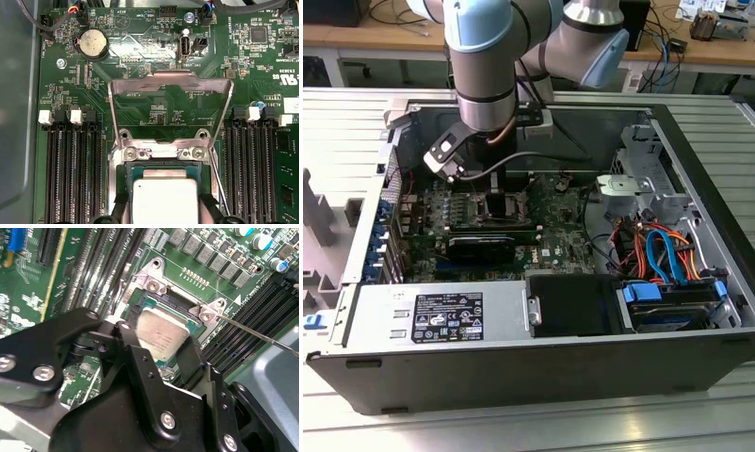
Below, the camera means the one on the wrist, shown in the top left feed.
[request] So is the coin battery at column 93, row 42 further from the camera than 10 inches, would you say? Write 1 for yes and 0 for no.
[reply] 0
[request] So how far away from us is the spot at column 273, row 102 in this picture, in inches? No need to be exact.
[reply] 6 inches
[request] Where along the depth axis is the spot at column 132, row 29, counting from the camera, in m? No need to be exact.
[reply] 0.17 metres
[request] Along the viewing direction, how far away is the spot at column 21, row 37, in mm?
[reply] 147 millimetres
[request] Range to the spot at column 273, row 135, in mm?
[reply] 156 millimetres
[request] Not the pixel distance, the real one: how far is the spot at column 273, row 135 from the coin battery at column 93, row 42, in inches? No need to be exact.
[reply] 6 inches
